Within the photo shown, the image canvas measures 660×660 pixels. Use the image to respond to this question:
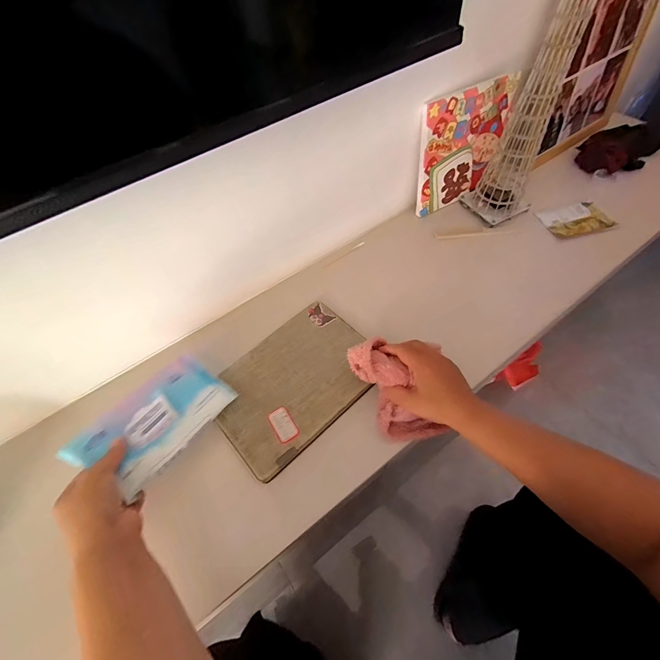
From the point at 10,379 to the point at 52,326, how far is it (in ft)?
0.291

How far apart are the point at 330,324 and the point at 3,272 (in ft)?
1.528

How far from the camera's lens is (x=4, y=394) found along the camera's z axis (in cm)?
46.6

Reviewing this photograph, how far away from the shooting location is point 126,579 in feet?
0.892

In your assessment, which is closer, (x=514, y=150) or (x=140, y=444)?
(x=140, y=444)

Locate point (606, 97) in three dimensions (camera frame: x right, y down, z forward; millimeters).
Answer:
(631, -531, 761)

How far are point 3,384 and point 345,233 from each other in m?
0.620

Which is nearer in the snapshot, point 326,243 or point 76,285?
point 76,285

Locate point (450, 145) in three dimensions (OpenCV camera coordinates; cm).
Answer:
(22.0, -33.6, 60.7)

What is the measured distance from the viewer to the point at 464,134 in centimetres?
60.7

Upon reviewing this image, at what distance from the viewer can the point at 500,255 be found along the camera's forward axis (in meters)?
0.649

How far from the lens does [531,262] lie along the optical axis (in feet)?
2.124

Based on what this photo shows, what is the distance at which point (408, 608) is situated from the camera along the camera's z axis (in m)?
0.657

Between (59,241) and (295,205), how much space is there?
15.93 inches

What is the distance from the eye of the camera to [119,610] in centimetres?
25.4

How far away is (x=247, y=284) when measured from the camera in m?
0.701

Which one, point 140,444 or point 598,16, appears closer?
point 140,444

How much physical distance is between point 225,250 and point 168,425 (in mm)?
386

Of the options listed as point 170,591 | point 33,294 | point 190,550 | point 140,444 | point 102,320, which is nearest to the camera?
point 170,591

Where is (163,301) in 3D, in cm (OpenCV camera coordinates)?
(-31.4, -5.4, 63.0)

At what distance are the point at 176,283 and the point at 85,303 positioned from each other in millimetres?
148

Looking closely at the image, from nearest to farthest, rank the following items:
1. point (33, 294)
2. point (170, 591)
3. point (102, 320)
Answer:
point (170, 591) < point (33, 294) < point (102, 320)

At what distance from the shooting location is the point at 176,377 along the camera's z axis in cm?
44.8
